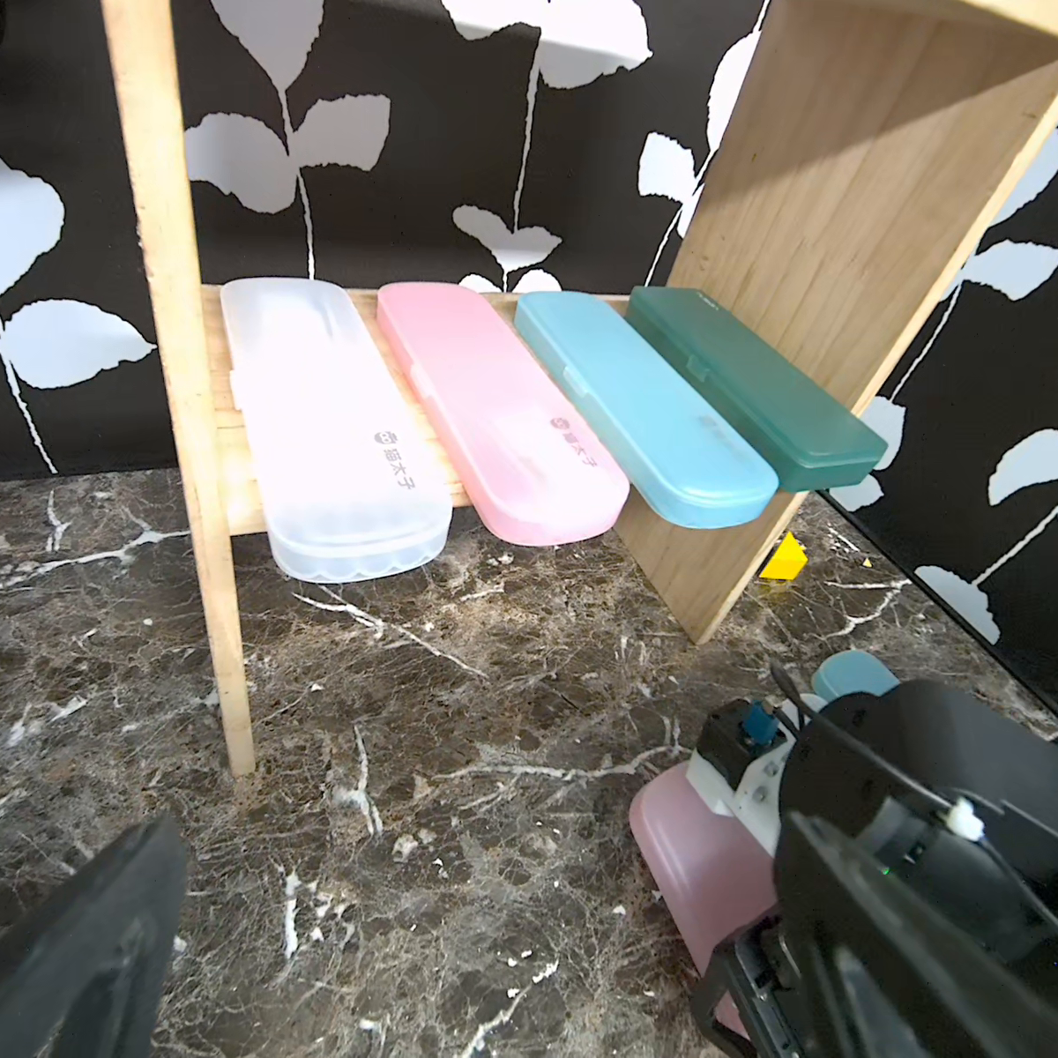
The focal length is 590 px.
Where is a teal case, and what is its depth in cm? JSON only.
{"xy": [817, 446], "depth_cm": 32.7}
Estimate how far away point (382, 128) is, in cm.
48.3
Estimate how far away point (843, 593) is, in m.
0.620
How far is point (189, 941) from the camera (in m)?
0.313
